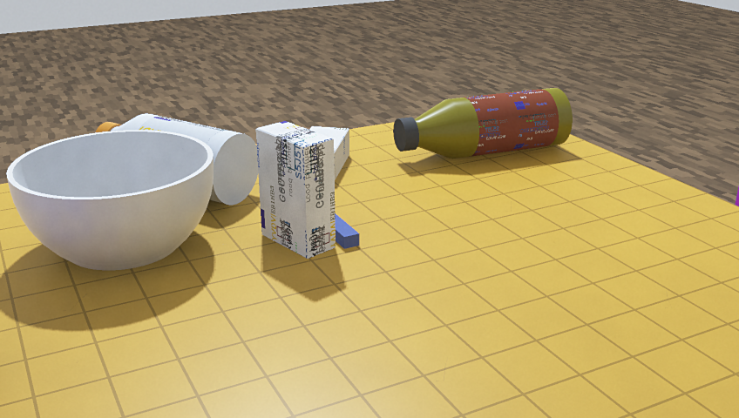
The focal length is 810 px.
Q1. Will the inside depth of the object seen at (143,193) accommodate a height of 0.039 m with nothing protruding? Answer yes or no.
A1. yes

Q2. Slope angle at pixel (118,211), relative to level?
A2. 86 degrees

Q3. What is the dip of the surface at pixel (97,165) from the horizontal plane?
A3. 77 degrees

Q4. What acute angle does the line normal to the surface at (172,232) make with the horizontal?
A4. 24 degrees

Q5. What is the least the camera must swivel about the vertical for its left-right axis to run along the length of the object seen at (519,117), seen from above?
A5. 21 degrees

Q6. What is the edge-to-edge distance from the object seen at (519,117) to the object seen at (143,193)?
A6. 0.196 m

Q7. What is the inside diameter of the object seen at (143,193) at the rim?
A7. 0.131 m

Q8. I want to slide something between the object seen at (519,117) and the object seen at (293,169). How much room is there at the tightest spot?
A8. 0.153 m

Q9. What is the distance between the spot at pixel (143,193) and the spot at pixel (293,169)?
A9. 0.101 m

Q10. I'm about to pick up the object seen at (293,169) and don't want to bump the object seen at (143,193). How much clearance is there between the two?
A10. 0.031 m

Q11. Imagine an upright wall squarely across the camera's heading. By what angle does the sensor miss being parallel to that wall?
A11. 24 degrees

